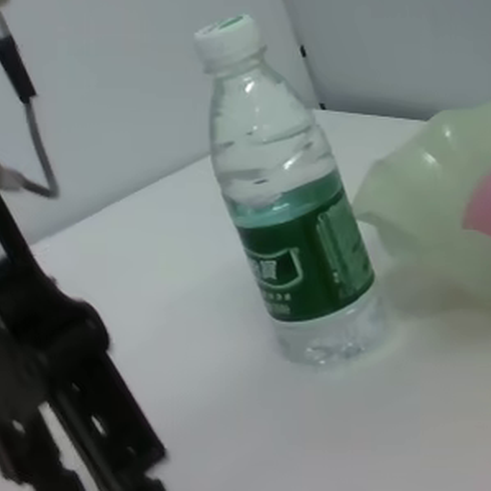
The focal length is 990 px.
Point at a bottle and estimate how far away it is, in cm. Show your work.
Pixel: (271, 155)
Edge pixels: (222, 23), (344, 358)
Span in pixels = √((344 − 222)² + (358 − 23)²) = 357 px
Real span ≈ 17.7 cm
Distance = focal length × real span / span in pixels = 990 × 17.7 / 357 = 49.1 cm
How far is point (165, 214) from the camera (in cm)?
82.3
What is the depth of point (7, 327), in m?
0.338
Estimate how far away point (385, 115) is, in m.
0.898
